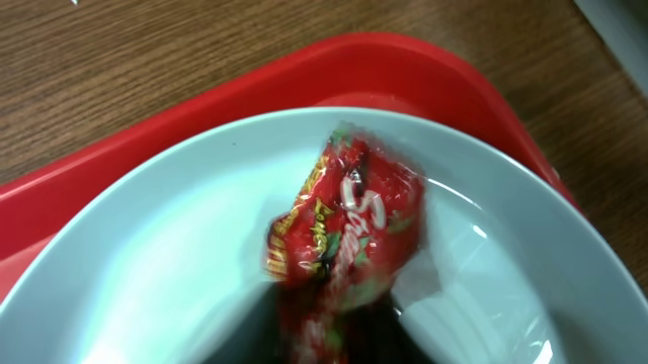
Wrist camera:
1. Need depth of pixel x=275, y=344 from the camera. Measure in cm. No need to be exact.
About 8 cm from the camera.
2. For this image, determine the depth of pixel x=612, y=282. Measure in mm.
94 mm, roughly.
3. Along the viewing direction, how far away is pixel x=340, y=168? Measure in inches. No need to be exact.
Its depth is about 4 in.
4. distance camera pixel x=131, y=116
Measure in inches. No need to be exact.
4 in or so.
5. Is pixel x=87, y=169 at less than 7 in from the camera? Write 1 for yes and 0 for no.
1
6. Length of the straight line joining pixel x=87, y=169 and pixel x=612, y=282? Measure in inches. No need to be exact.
6 in
